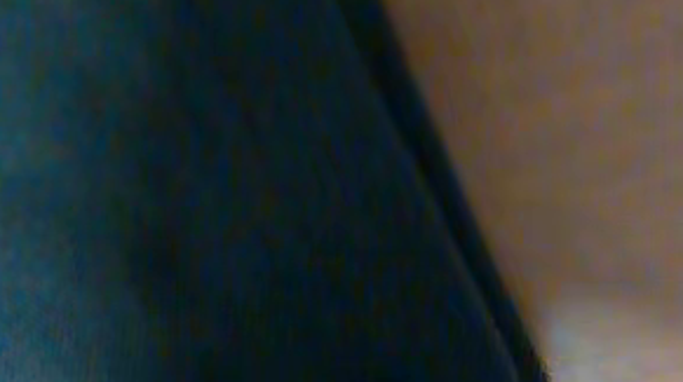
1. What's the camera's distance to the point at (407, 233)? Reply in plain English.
About 9.1 cm from the camera.
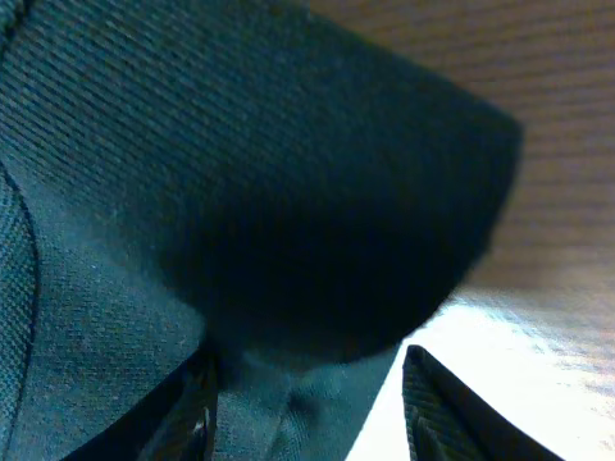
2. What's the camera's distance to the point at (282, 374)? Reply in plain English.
About 12.4 cm from the camera.
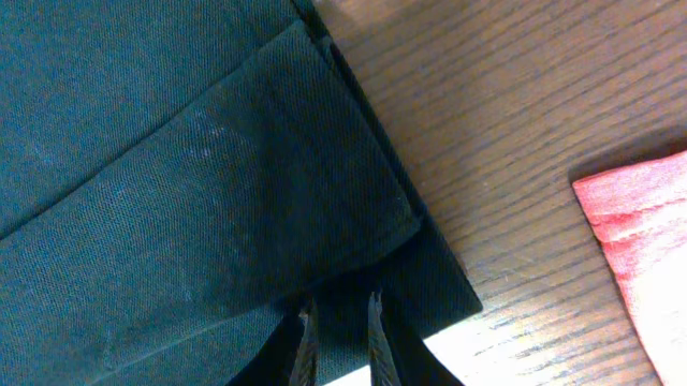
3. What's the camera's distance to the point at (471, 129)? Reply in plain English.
About 10.2 cm from the camera.
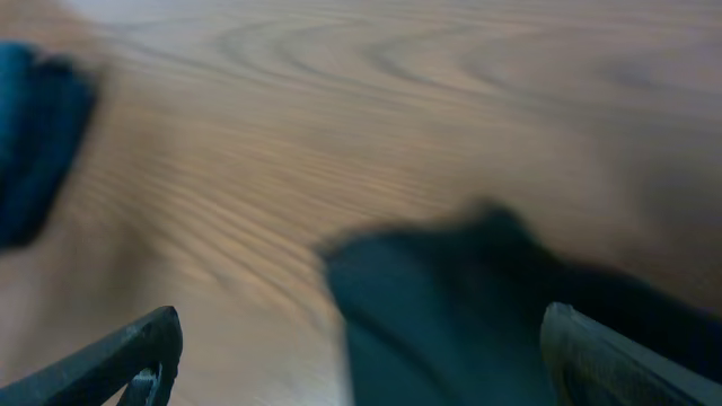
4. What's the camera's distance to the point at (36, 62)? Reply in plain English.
About 40.0 cm from the camera.
